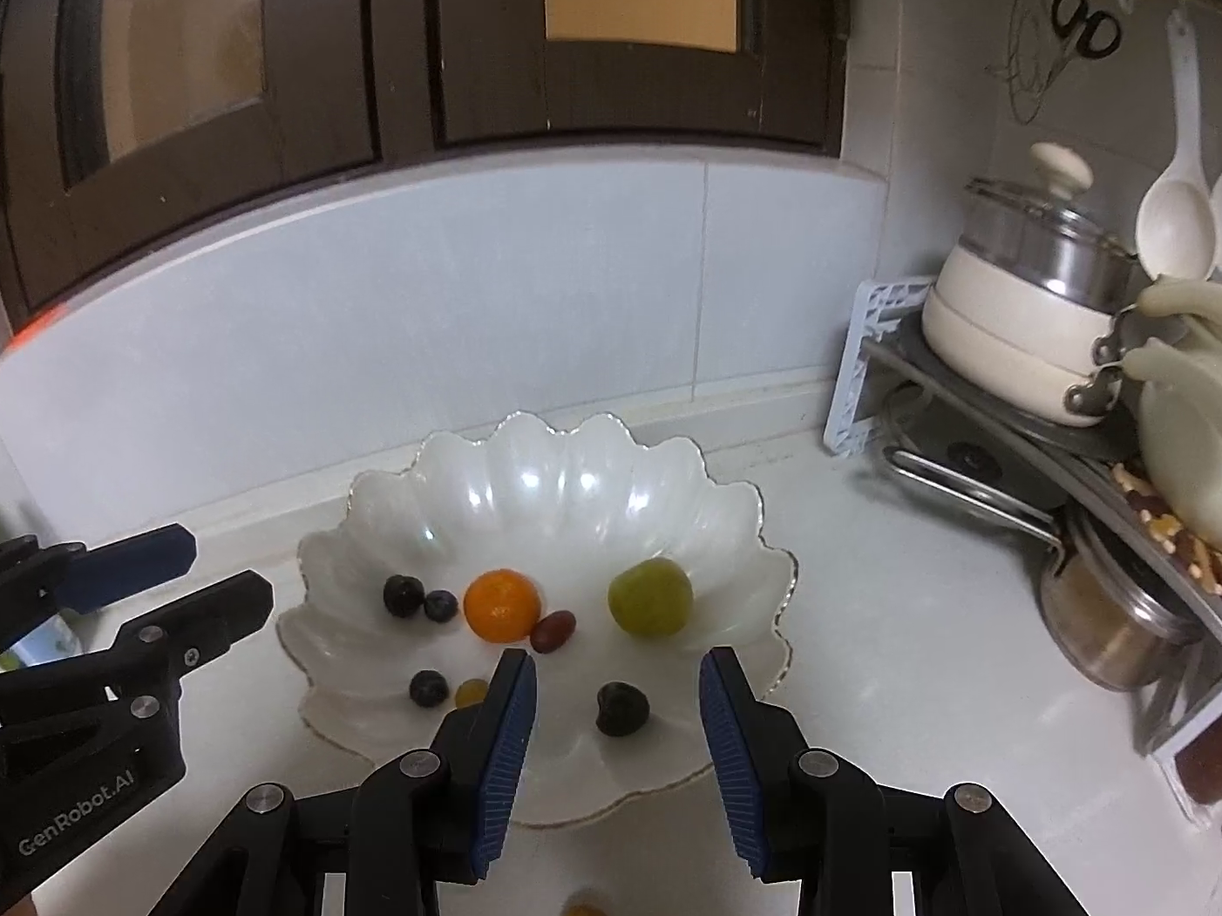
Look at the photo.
Seen from the camera, does reaching the blueberry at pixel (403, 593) from its right put the hand between the green fruit at pixel (650, 596) and the blueberry?
yes
From the camera's view, would pushing the blueberry on its right side make it slide toward the green fruit at pixel (650, 596)?
no
